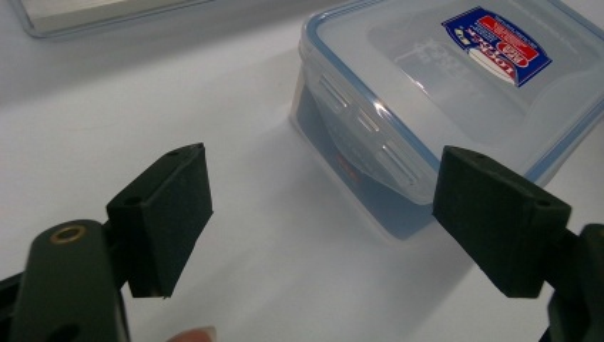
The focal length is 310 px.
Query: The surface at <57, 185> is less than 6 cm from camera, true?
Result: no
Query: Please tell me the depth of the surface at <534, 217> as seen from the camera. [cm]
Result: 7.1 cm
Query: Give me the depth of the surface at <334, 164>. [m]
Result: 0.187 m
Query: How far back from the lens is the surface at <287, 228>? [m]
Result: 0.163 m
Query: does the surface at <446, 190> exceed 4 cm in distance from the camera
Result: yes
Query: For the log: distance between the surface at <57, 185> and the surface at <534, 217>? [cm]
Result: 18.8 cm
